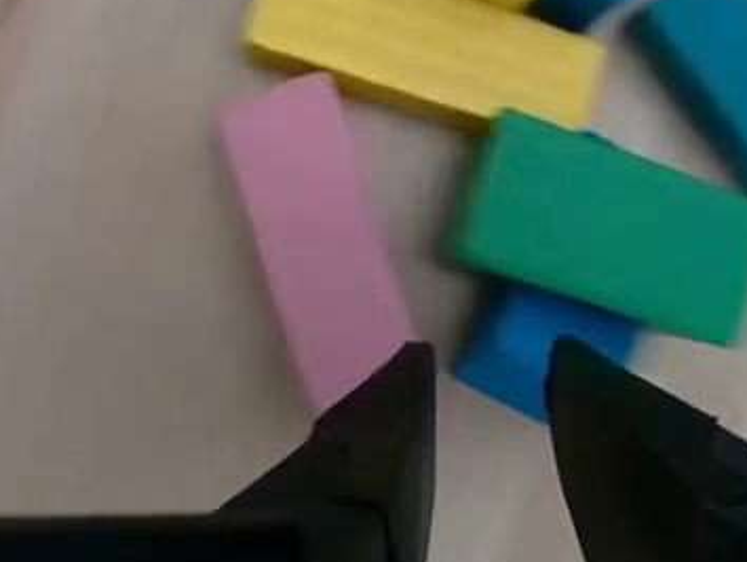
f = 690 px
Relative to the gripper, the green block at (613,227) is on the right.
Counting only the direction the gripper points, the green block at (613,227) is ahead of the jaw tips by 26 mm.
The gripper-frame vertical offset from the gripper line to the pink block at (313,237) comes out to 11 mm up.
Measured along the approach axis, the fingertips are short of the pink block at (313,237) by 32 mm.
The pink block at (313,237) lies to the gripper's left.
